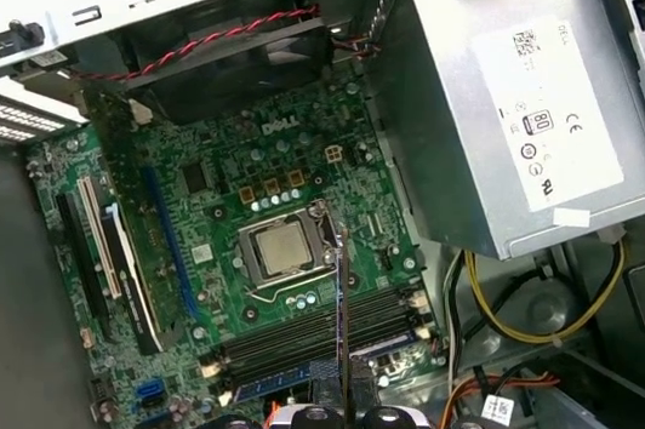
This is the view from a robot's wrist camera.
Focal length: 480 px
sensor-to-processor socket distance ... 337 millimeters
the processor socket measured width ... 65 millimeters
